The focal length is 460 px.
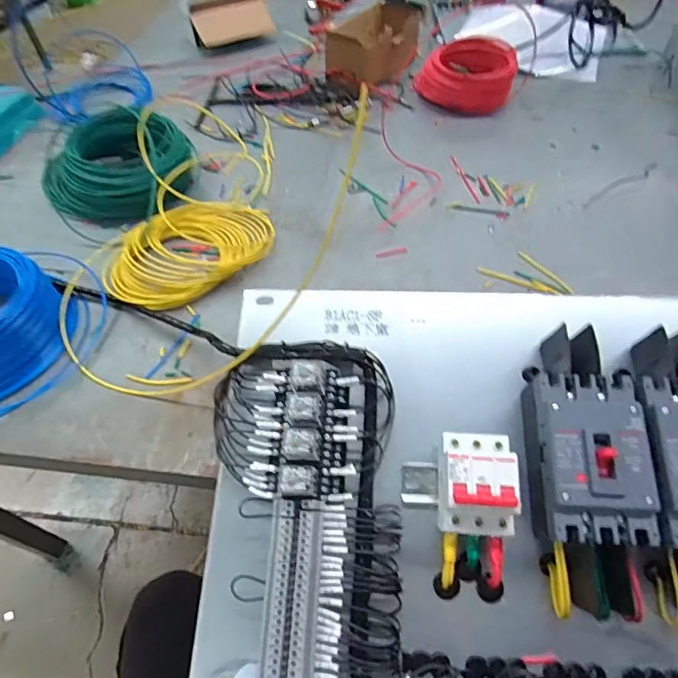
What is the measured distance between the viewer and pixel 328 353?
45.9 centimetres

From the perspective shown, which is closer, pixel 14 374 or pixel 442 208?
pixel 14 374

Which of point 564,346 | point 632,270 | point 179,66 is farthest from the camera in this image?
point 179,66

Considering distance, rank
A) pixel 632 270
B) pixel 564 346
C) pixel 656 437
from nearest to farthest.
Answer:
pixel 656 437
pixel 564 346
pixel 632 270

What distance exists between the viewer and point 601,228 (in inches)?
25.08

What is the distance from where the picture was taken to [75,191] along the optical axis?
0.683 m

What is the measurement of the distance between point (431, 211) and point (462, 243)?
3.16 inches

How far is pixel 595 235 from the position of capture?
63.4 cm

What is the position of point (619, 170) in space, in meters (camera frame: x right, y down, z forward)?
(0.432, -0.259, 0.706)

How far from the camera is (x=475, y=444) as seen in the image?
1.259 feet

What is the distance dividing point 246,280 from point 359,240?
0.546ft

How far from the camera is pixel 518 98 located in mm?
891

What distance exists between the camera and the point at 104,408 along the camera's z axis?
1.624 ft

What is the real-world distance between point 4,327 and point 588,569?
0.625 metres

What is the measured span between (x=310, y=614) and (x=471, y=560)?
5.41 inches

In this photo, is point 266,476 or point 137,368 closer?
point 266,476

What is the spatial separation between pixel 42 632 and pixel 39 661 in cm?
5.0

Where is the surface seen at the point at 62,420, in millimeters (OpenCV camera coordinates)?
(-294, 86, 488)

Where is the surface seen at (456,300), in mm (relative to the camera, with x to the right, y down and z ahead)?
(122, -40, 479)

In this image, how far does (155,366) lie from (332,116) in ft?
1.926

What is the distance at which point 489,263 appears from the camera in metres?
0.617

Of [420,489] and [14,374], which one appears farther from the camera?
[14,374]

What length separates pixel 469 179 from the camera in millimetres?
731
